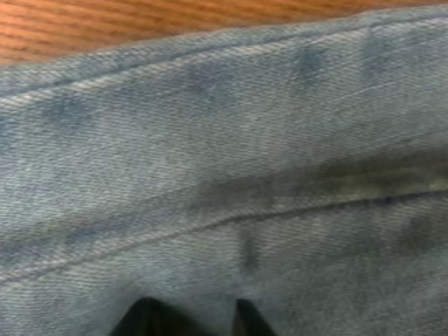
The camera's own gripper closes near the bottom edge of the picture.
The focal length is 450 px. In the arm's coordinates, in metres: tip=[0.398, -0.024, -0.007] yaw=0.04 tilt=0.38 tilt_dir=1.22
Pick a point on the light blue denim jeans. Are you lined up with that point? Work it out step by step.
Light blue denim jeans: pixel (358, 170)
Spot straight below the gripper: (189, 312)
Offset right in the image ≈ 0.039 m
Offset up in the image ≈ 0.031 m
Image right, in the arm's axes = (cos(yaw), sin(yaw)) = (cos(0.04), sin(0.04)) = (0.999, 0.040)
Image up, in the arm's axes = (-sin(yaw), cos(yaw)) = (-0.040, 0.999)
Move = offset right × image right + offset up × image up = 0.039 × (0.999, 0.040) + 0.031 × (-0.040, 0.999) = (0.038, 0.033) m
Goal = tip + move = (0.398, -0.024) + (0.038, 0.033) = (0.436, 0.009) m
Distance to move = √(0.038² + 0.033²) = 0.050 m
Lined up (within 0.02 m)? 0.050 ≥ 0.02, so no
